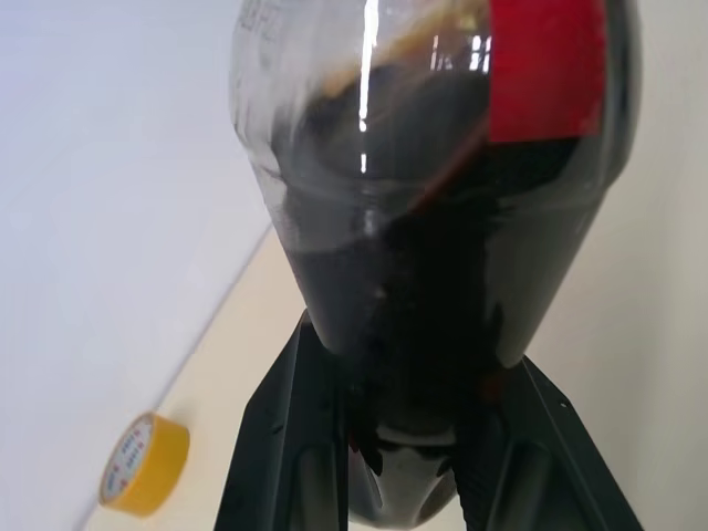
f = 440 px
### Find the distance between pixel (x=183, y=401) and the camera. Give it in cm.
Approx. 48.8 cm

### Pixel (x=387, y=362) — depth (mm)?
Approx. 61 mm

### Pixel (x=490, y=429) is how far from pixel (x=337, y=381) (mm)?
Approx. 24 mm

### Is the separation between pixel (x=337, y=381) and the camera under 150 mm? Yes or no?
Yes

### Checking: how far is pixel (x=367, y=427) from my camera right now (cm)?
Approx. 6.8 cm

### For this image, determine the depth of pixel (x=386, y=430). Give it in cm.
Approx. 6.8 cm

